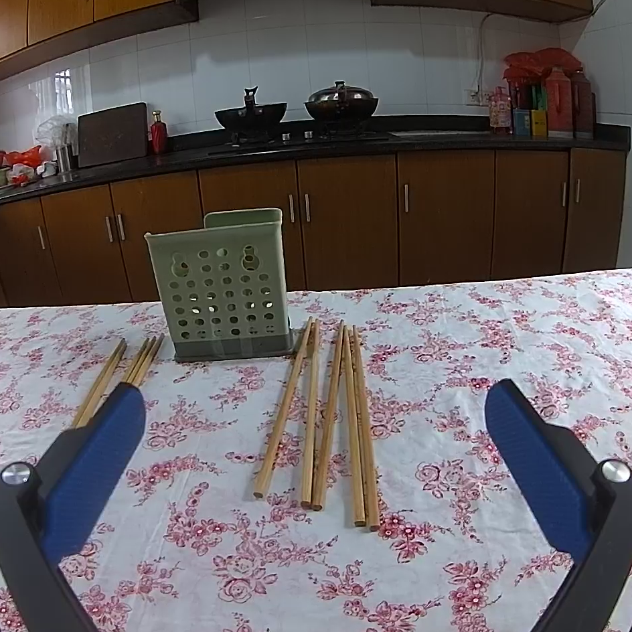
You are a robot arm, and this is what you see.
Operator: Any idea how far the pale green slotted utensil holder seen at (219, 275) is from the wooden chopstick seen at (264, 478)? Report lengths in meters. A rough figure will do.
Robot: 0.19 m
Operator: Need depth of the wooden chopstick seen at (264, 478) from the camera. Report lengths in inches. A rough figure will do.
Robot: 10 in
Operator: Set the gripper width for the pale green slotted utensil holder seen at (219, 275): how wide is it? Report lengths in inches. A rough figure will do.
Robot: 5 in
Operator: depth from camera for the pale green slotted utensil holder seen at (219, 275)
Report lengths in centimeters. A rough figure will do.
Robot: 38 cm
